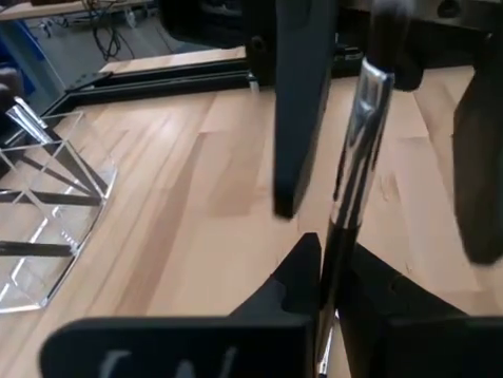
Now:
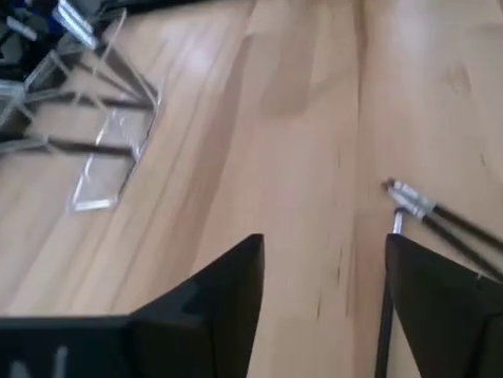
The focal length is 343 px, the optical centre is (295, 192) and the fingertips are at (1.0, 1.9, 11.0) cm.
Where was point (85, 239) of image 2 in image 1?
[7, 342]
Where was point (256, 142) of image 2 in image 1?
[200, 242]
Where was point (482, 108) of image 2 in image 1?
[409, 217]
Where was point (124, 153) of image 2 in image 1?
[61, 253]
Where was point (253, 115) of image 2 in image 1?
[198, 215]
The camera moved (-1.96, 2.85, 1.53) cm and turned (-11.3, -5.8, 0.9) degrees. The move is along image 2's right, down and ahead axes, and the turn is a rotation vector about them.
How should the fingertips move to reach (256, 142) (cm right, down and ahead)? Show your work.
Match in image 1: (200, 242)
Lens distortion: small
With the camera's turn undone = (200, 242) rotated by (11.3, 5.8, -0.9) degrees = (238, 175)
Disparity in y = 175 - 142 = 33 px
Pixels from centre = 175 - 192 = -17 px
Depth = (focal length * move down - pixels from centre * move ahead) / disparity = (343 * 2.85 - (-17) * 1.53) / 33 = (977.55 - (-26.01)) / 33 = 1003.56 / 33 = 30.4 cm
Right of the camera = (x - centre x) * depth / focal length = (256 - 295) * 30.4 / 343 = -3.5 cm
Down from the camera = (y - centre y) * depth / focal length = (142 - 192) * 30.4 / 343 = -4.4 cm
Offset = (right, down, depth) - fingertips = (-3.5, -4.4, 30.4) - (1.0, 1.9, 11.0) = (-4.5, -6.3, 19.4) cm
Between the fingers? no
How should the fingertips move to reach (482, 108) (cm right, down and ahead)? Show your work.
Match in image 1: (409, 217)
Lens distortion: small
With the camera's turn undone = (409, 217) rotated by (11.3, 5.8, -0.9) degrees = (450, 146)
Disparity in y = 146 - 108 = 38 px
Pixels from centre = 146 - 192 = -46 px
Depth = (focal length * move down - pixels from centre * move ahead) / disparity = (343 * 2.85 - (-46) * 1.53) / 38 = (977.55 - (-70.38)) / 38 = 1047.93 / 38 = 27.6 cm
Right of the camera ~ 15.2 cm
Down from the camera ~ -6.9 cm
Offset = (right, down, depth) - fingertips = (15.2, -6.9, 27.6) - (1.0, 1.9, 11.0) = (14.2, -8.8, 16.6) cm
Between the fingers? no
